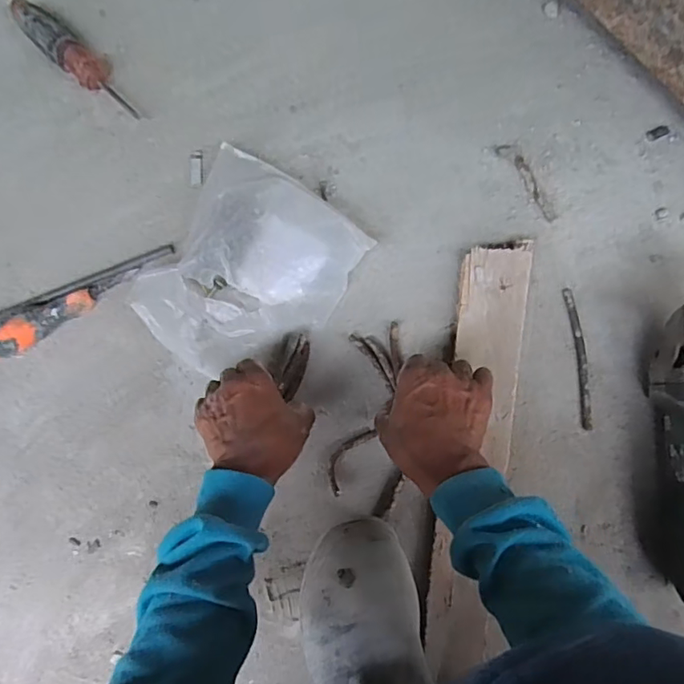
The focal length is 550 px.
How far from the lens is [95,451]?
0.530 meters

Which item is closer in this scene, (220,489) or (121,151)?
(220,489)

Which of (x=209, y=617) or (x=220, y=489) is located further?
(x=220, y=489)

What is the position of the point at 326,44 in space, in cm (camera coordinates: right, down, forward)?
(-1.5, -27.5, 57.0)

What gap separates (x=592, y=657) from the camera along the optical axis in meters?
0.141

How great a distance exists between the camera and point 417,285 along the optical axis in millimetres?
538

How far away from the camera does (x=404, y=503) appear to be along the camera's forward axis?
508mm

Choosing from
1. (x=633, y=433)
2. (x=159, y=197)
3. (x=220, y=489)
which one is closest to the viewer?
(x=220, y=489)

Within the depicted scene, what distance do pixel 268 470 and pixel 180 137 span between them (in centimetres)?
34.8

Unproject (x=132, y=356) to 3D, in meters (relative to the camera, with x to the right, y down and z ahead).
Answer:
(-0.207, 0.018, 0.543)

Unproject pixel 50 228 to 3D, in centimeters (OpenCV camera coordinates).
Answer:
(-29.0, -10.7, 56.2)

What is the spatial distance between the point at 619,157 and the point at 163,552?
1.712 feet

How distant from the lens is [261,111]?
1.873 feet

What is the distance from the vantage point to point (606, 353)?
520 millimetres

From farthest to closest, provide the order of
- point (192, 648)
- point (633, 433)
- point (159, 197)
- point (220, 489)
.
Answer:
point (159, 197), point (633, 433), point (220, 489), point (192, 648)

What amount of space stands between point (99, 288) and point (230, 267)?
136 millimetres

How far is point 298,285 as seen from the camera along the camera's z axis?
21.13 inches

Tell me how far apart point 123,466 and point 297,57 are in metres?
0.428

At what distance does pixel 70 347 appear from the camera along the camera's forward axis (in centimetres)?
54.9

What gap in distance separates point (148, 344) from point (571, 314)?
1.323 feet

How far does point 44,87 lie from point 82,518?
0.424 metres

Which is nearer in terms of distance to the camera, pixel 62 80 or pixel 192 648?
pixel 192 648

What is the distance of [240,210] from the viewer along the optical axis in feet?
1.732
